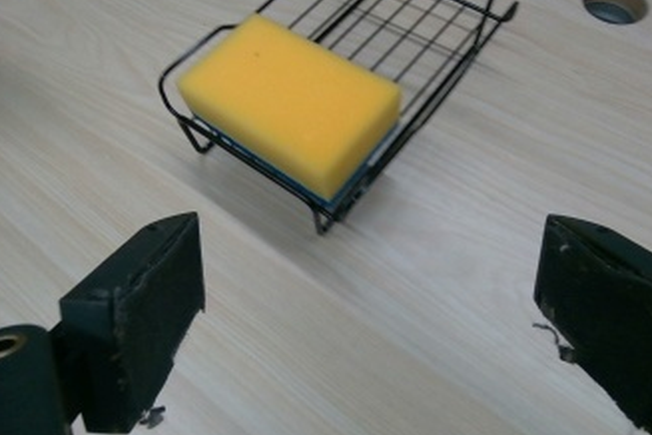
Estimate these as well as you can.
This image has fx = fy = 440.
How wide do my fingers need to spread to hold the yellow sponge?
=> 2.8 inches
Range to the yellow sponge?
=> 9.1 inches
